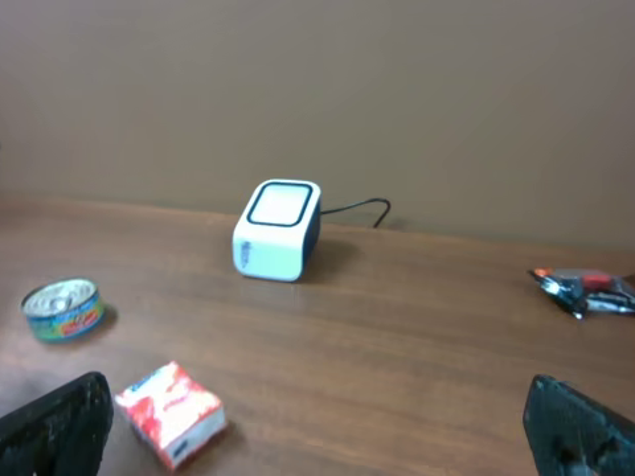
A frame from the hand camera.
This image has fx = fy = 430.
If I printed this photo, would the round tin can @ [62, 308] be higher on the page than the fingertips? Yes.
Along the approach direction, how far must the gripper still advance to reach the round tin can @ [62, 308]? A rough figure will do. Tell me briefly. 29 centimeters forward.
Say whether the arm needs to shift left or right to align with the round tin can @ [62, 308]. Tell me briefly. Left, that's it.
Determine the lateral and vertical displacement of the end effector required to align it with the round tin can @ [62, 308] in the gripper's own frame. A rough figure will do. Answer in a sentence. It's 26 centimeters left and 17 centimeters down in the gripper's frame.
